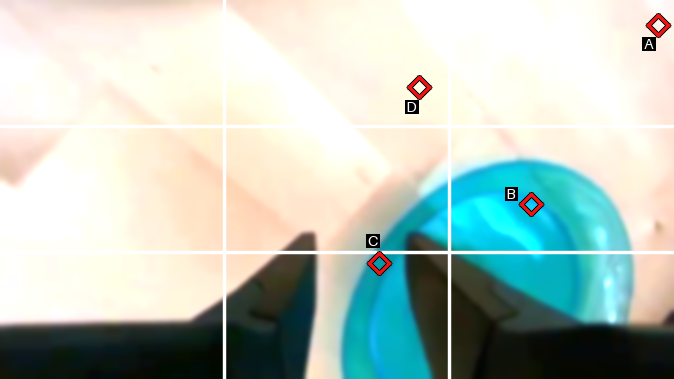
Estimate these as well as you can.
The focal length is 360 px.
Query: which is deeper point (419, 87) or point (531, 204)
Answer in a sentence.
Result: The farther one is point (531, 204).
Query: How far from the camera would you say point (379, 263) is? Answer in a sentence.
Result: It's roughly 160 mm from the lens.
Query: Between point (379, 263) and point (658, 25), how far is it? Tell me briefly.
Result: About 173 mm apart.
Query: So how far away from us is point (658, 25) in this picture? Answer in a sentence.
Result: I'd estimate 171 mm.
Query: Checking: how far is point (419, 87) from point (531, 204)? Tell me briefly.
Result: Just about 82 mm.
